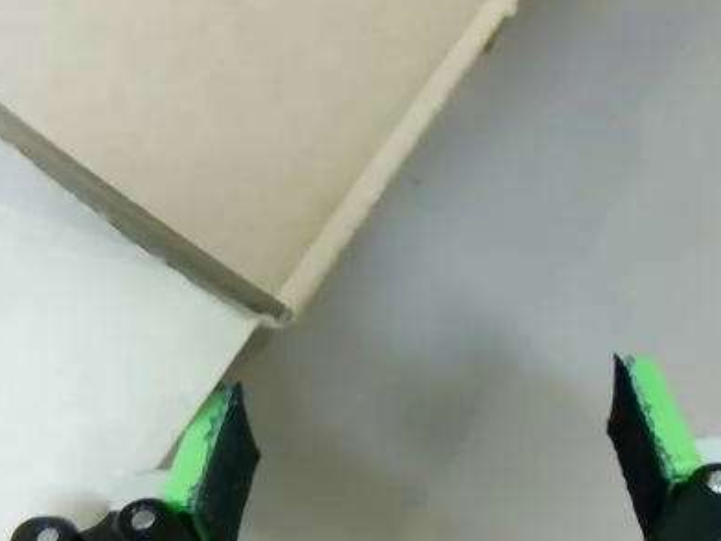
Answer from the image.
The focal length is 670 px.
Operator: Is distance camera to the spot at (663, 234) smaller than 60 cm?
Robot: Yes.
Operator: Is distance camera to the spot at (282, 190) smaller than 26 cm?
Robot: Yes.
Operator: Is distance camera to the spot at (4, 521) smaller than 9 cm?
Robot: No.
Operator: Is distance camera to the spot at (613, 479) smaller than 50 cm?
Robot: Yes.
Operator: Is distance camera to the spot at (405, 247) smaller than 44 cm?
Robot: Yes.
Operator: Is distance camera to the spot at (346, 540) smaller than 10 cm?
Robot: No.
